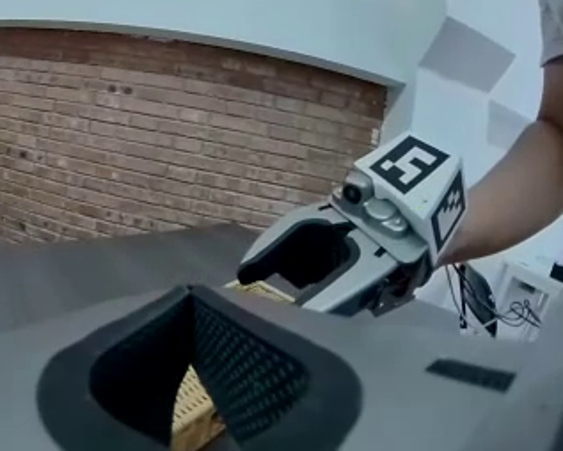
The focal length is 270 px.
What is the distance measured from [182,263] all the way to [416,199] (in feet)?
1.79

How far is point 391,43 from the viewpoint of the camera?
90.6 centimetres

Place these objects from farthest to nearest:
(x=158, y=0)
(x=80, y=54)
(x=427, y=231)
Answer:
(x=80, y=54), (x=158, y=0), (x=427, y=231)

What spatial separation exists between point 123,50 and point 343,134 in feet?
3.16

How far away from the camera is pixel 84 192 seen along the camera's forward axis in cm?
89.4

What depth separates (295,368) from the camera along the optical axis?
2.96 inches

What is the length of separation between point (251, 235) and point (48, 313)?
0.71m

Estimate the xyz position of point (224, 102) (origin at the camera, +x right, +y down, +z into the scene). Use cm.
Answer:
(-19.7, -46.7, 93.5)

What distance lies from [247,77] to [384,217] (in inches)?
35.81

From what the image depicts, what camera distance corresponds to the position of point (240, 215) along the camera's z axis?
108.7 cm

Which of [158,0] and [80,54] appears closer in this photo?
[158,0]

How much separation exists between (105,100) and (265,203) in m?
0.78

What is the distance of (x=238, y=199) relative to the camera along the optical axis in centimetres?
106.6

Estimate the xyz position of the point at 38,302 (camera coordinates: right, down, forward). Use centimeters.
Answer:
(-36.7, 15.3, 32.0)

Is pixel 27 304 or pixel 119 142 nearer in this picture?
pixel 27 304

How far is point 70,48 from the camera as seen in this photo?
0.69 meters

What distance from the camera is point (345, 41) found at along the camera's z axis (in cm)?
86.0

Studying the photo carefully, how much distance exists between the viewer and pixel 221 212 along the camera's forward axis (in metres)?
1.06

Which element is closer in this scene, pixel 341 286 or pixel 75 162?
pixel 341 286

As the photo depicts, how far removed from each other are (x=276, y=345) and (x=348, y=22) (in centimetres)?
110.6

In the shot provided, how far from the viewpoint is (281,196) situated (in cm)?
110.4

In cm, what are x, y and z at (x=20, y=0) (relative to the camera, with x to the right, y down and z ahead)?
(-96.1, -85.4, 45.6)

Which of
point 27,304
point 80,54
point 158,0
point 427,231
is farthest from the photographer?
point 80,54
